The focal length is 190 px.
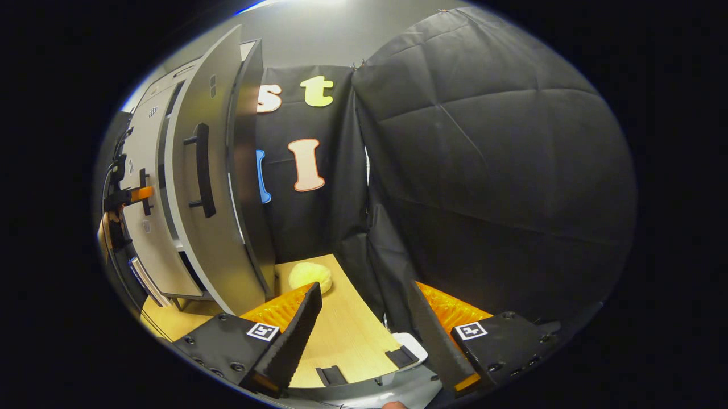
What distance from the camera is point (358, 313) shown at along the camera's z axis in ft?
1.70

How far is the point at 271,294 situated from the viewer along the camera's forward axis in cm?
45.8

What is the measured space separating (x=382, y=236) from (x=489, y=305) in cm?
70.7

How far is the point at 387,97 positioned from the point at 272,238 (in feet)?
3.20

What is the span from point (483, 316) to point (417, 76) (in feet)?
2.31

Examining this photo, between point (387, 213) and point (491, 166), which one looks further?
point (387, 213)

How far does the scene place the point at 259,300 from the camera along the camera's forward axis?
14.28 inches

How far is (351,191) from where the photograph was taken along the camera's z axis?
105.3cm

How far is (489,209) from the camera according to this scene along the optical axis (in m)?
0.39

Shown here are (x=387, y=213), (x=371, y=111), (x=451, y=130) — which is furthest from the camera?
(x=387, y=213)

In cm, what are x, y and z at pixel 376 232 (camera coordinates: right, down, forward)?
(6.4, 15.2, 104.9)

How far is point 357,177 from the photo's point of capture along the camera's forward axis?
1034mm

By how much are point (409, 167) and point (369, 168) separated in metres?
0.39

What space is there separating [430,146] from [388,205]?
0.47 m

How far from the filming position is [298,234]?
0.99m

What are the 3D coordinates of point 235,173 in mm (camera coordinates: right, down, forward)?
(-314, -97, 355)

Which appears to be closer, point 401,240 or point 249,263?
point 249,263

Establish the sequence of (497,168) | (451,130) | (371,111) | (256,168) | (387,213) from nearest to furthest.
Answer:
(497,168) → (451,130) → (256,168) → (371,111) → (387,213)

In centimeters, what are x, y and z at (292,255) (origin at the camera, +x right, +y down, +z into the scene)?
(-42.6, 30.9, 98.7)

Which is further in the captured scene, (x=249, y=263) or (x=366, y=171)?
(x=366, y=171)

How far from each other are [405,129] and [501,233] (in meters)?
0.50

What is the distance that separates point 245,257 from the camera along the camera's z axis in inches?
15.35

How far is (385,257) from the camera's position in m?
1.01
